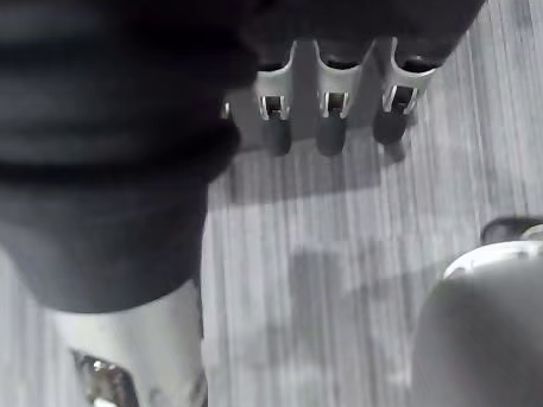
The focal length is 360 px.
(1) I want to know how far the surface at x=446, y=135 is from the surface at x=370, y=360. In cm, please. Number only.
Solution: 40.3
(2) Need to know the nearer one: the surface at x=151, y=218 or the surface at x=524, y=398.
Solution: surface at x=151, y=218
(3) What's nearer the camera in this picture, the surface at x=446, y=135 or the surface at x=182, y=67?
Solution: surface at x=182, y=67
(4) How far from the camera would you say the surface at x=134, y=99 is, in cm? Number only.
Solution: 7.1
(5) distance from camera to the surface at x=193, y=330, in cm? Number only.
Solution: 22.5
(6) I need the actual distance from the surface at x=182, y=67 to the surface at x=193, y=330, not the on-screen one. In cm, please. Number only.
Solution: 18.9
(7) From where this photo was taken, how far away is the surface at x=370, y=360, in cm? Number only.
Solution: 56.9
